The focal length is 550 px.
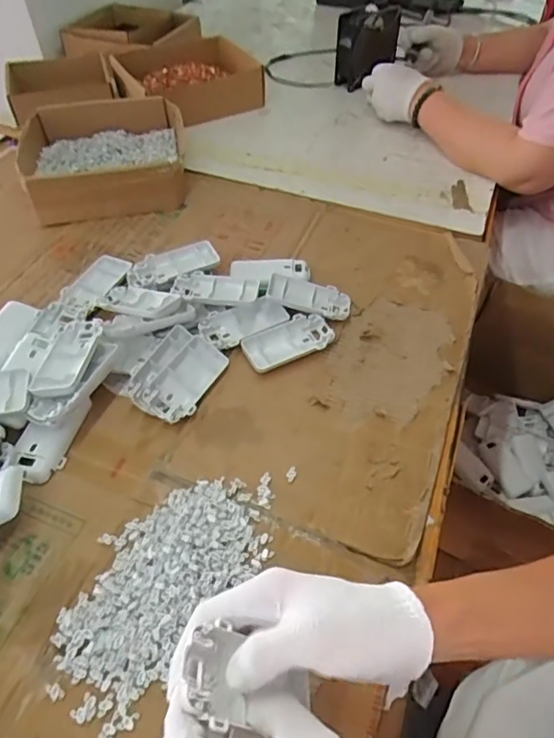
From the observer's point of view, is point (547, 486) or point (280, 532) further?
point (547, 486)

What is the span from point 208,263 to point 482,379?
56.5cm

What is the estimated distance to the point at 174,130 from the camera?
31.47 inches

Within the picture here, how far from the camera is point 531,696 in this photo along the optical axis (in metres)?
0.41

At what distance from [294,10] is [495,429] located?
0.95 m

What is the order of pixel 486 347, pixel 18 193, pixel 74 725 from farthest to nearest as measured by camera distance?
1. pixel 486 347
2. pixel 18 193
3. pixel 74 725

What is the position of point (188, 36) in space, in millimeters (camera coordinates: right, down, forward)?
(-157, -590, 950)

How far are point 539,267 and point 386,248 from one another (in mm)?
280

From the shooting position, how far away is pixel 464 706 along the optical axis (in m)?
0.45

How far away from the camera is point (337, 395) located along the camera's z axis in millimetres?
543

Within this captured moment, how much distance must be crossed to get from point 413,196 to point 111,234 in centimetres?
39.9

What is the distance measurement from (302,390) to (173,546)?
194 millimetres

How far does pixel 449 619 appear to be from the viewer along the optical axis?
1.057 ft

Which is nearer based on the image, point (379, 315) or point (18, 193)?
point (379, 315)

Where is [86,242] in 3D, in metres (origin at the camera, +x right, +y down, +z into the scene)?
(-0.236, -0.157, 0.682)

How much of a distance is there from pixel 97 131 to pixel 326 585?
73.2 centimetres

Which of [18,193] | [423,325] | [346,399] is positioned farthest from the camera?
[18,193]

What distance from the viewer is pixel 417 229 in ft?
2.29

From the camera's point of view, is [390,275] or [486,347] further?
[486,347]

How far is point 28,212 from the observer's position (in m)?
0.73

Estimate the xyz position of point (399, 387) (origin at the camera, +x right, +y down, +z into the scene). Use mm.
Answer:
(124, 18, 557)

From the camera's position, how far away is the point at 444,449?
51.3 cm

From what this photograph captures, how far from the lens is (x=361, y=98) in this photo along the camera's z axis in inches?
34.85
